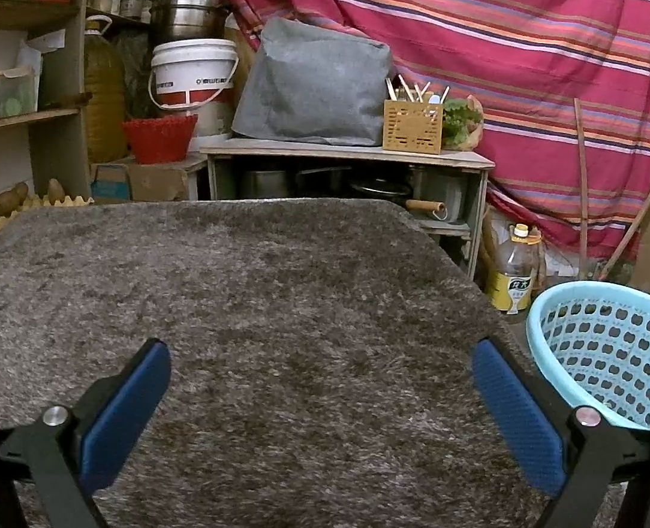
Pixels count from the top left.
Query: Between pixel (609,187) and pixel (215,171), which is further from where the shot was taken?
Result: Pixel (609,187).
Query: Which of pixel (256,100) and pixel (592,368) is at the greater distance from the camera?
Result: Pixel (256,100).
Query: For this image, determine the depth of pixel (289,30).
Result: 912 millimeters.
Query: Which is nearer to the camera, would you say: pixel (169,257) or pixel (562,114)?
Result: Pixel (169,257).
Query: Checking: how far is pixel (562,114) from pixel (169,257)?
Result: 1400 millimeters.
